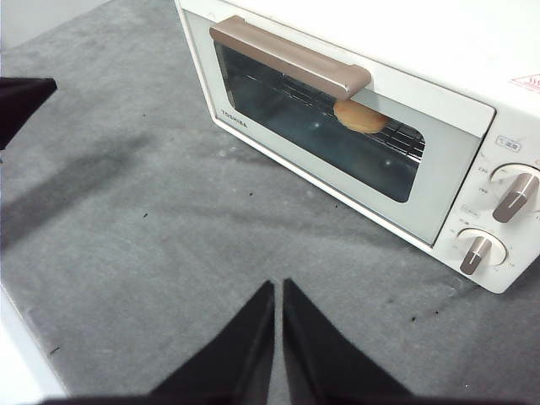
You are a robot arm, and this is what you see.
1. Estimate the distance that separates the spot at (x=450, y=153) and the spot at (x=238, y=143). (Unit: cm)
roughly 29 cm
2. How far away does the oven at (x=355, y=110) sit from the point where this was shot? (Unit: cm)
roughly 32 cm
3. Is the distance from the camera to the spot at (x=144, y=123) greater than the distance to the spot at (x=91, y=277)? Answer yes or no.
yes
